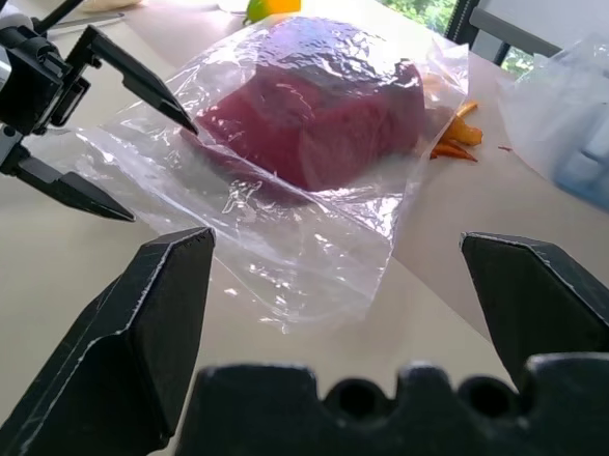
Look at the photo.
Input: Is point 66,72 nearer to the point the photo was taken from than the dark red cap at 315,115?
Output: Yep
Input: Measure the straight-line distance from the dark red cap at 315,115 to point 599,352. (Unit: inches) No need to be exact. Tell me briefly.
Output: The dark red cap at 315,115 and point 599,352 sit about 11 in from each other.
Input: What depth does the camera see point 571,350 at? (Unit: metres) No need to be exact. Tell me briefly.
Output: The z-distance from the camera to point 571,350 is 0.06 m.
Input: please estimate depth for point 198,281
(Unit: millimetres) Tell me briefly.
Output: The depth of point 198,281 is 89 mm.
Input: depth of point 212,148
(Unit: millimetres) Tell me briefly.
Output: The depth of point 212,148 is 313 mm.
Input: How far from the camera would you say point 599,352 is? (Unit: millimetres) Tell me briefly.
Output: The range from the camera to point 599,352 is 59 mm.
